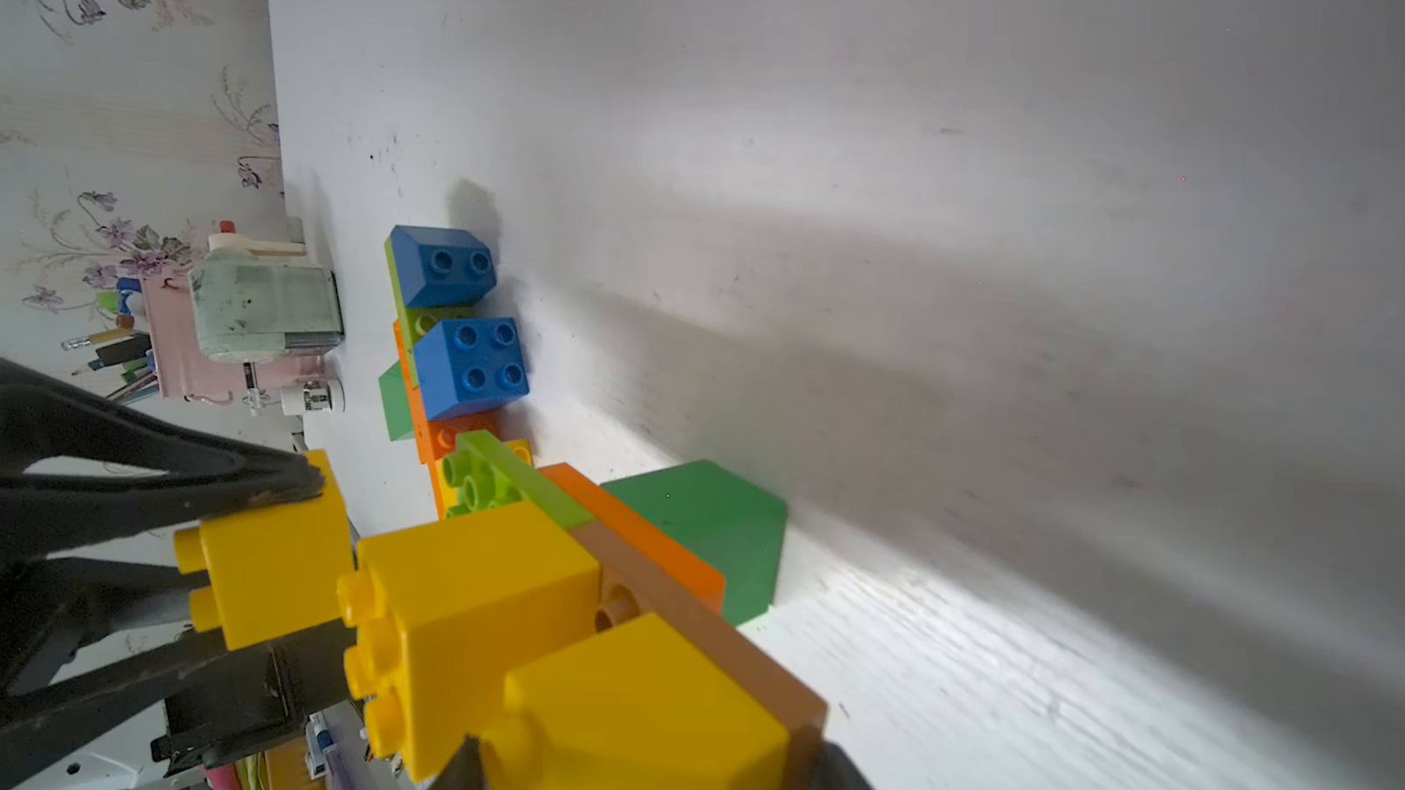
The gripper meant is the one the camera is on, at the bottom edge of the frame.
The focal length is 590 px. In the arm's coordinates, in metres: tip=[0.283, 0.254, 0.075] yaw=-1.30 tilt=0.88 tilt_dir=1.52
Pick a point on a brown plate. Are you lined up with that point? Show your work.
Brown plate: at (703, 638)
Going straight down, the gripper lands at: (865, 624)
Offset right in the picture ≈ 0.007 m (measured parallel to the ground, though from here the point appears left of the landing spot)
Offset up in the picture ≈ 0.023 m (measured parallel to the ground, though from here the point appears below the landing spot)
Picture right, in the arm's axes = (cos(yaw), sin(yaw)) = (cos(-1.30), sin(-1.30)) = (0.267, -0.964)
Picture up, in the arm's axes = (-sin(yaw), cos(yaw)) = (0.964, 0.267)
Move = offset right × picture right + offset up × picture up = 0.007 × (0.267, -0.964) + 0.023 × (0.964, 0.267) = (0.024, -0.001) m
New position = tip + move = (0.283, 0.254) + (0.024, -0.001) = (0.307, 0.253) m
Distance to move = √(0.024² + (-0.001)²) = 0.024 m
Lined up (within 0.02 m)? 0.024 ≥ 0.02, so no
